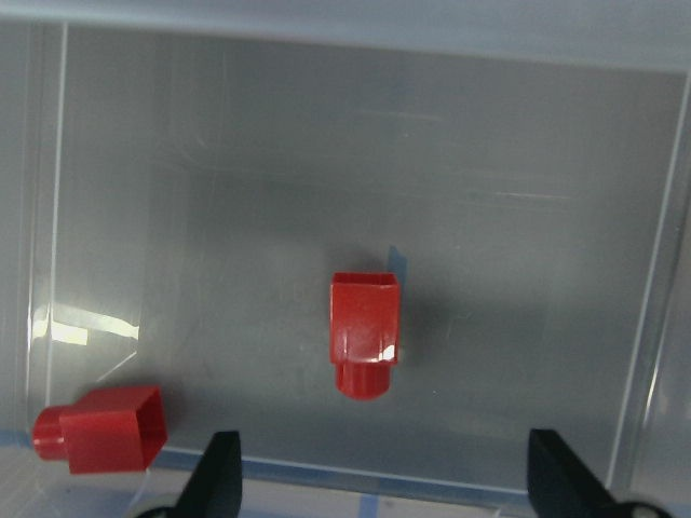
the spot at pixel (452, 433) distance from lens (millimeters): 268
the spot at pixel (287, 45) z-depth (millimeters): 242
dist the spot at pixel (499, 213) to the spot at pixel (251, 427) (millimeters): 172
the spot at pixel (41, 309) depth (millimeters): 260
